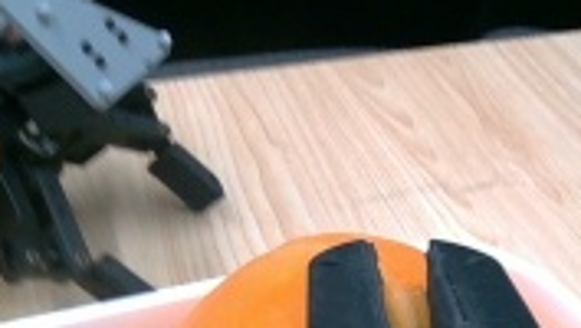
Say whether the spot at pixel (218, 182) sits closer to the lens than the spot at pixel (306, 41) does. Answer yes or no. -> yes
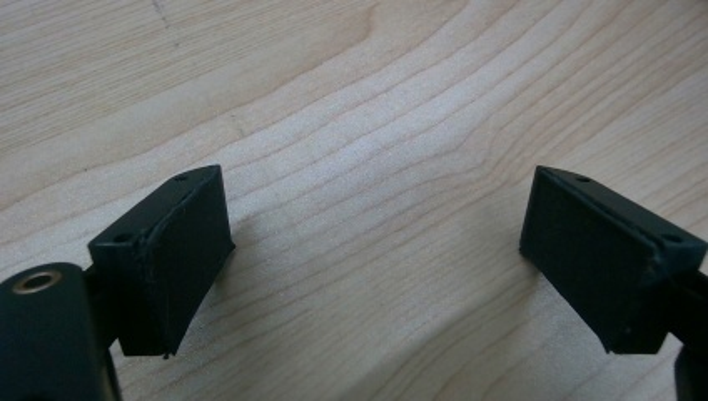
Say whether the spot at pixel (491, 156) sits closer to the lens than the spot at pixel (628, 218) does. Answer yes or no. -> no
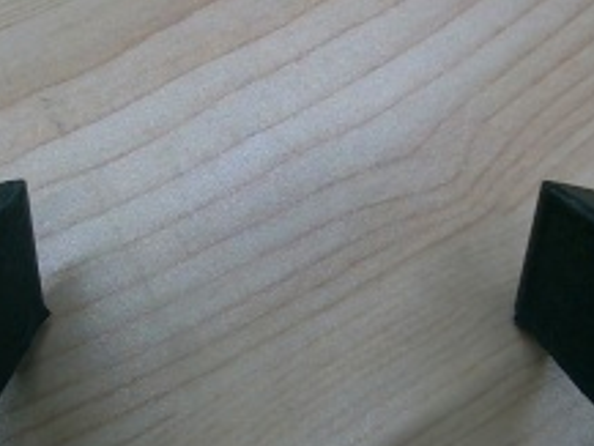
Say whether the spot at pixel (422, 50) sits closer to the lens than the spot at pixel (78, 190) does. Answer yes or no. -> no
